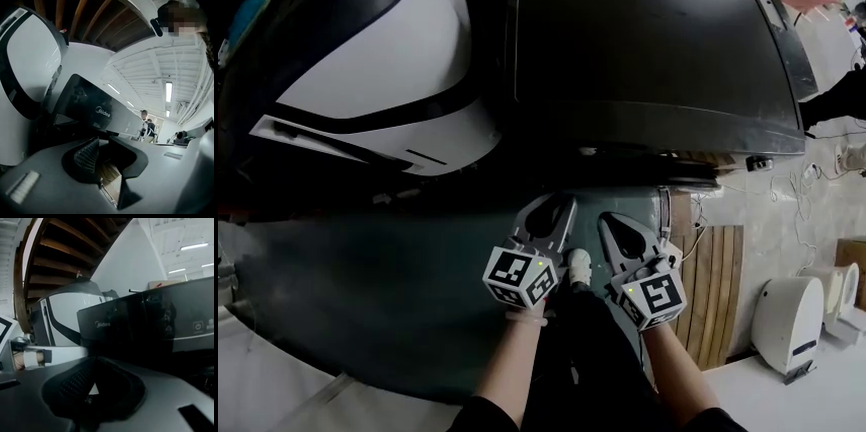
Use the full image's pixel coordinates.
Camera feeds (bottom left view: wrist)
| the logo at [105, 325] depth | 0.205 m |
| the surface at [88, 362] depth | 0.101 m |
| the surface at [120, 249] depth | 1.305 m |
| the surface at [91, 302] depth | 0.554 m |
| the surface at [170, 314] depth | 0.131 m |
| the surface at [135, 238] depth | 1.146 m |
